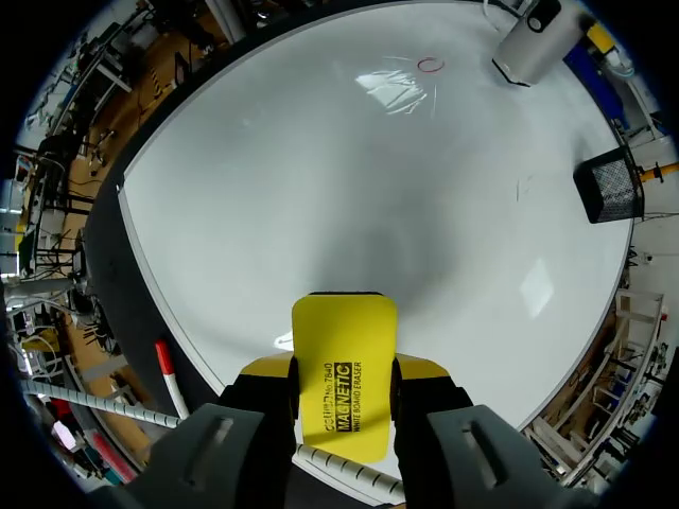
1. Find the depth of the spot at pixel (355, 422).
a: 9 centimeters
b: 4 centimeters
a
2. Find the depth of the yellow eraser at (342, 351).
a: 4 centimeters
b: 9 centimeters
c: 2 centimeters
b
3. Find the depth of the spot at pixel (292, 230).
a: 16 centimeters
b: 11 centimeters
a
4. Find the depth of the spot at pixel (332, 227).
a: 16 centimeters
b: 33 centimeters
a
